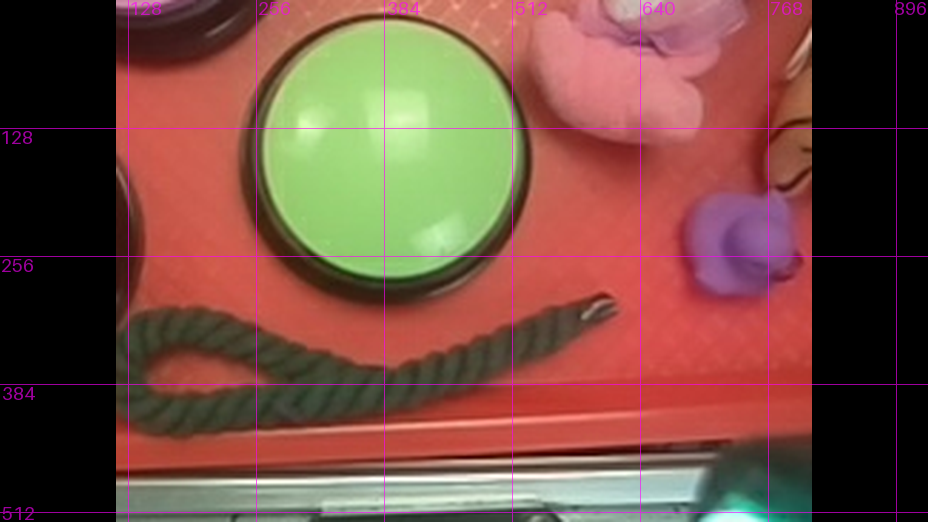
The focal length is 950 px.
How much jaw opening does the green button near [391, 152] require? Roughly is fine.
8 cm

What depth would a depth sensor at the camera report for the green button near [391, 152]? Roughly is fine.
26 cm

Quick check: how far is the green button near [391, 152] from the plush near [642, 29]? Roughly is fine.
8 cm

